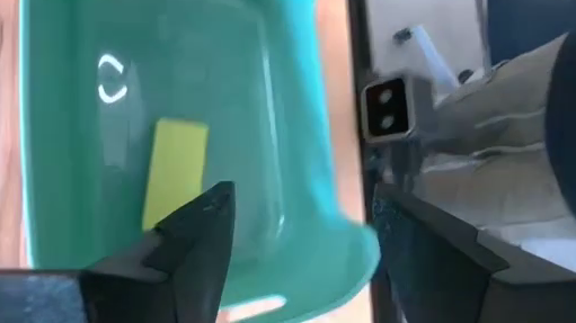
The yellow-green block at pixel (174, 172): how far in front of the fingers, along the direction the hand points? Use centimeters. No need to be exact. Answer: Estimated 9 cm.
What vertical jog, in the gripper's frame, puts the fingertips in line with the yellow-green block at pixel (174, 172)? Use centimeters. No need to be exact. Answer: Move the gripper 3 cm down.
